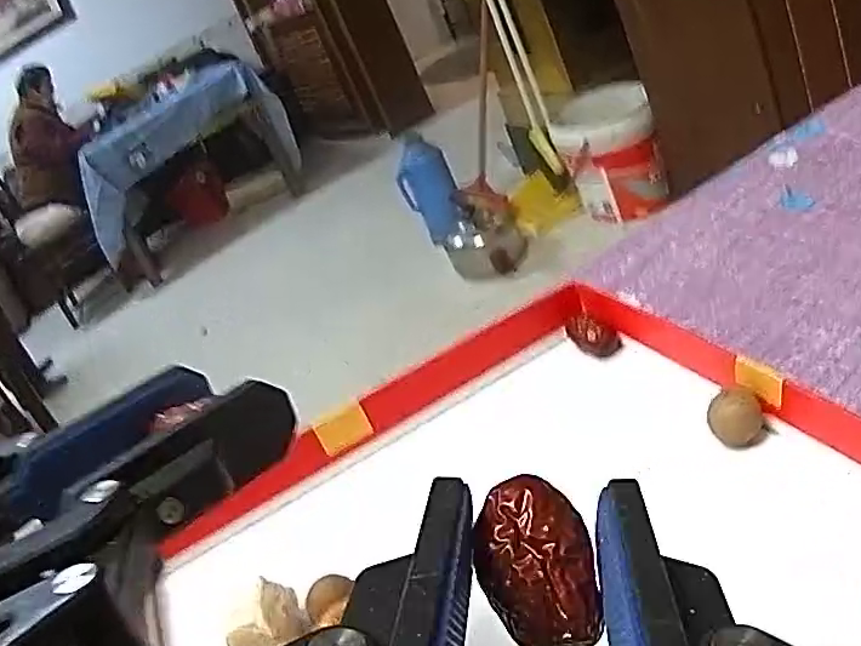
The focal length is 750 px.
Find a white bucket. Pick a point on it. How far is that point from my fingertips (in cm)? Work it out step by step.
Where the fingertips would meet: at (526, 521), depth ≈ 12.9 cm
White bucket: at (605, 129), depth ≈ 197.3 cm
Forward = object depth - fingertip depth = 197.3 - 12.9 = 184.4 cm
Right of the fingertips ≈ 22.9 cm
Down from the fingertips ≈ -54.3 cm
Distance = √(forward² + right² + down²) = √(184.4² + 22.9² + (-54.3)²) = 193.6 cm
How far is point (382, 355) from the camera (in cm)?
201.9
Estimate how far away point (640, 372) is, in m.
0.337
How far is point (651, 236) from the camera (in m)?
0.422
